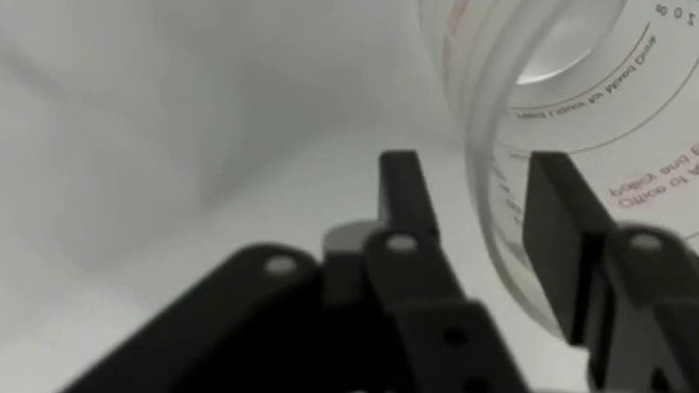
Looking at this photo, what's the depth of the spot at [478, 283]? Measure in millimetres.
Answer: ~293 mm.
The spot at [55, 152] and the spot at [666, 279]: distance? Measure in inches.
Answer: ~7.2 in.
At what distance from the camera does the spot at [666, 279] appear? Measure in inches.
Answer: ~4.8 in.
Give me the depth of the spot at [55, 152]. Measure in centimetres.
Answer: ~24.5 cm.
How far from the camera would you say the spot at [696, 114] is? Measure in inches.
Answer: ~8.7 in.
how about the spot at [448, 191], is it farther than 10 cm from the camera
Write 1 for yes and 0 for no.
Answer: 1
